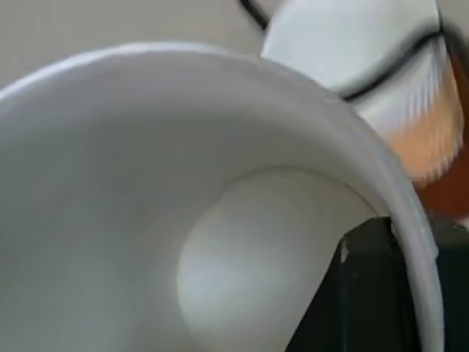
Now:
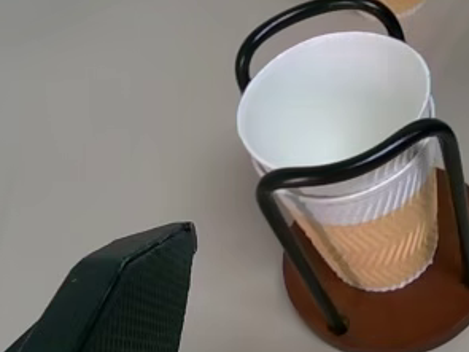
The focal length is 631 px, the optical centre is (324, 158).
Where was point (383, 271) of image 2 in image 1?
[417, 156]
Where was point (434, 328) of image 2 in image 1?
out of view
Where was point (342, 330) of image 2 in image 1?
hidden
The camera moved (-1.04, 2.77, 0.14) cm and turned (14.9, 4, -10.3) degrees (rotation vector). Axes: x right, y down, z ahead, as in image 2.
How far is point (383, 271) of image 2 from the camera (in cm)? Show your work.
Match in image 1: (417, 156)
Lens distortion: small
With the camera's turn undone = (417, 156) rotated by (-14.9, -4, 10.3) degrees = (359, 336)
Shift in y = 336 - 271 = 65 px
Pixels from centre = 336 - 158 = 178 px
Depth = (focal length * move down - pixels from centre * move ahead) / shift = (631 * 2.77 - 178 * 0.14) / 65 = (1747.87 - 24.92) / 65 = 1722.95 / 65 = 26.5 cm
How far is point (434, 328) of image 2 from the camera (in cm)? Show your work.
Match in image 1: out of view, so can't triangulate
Depth by eye ~ 26.7 cm
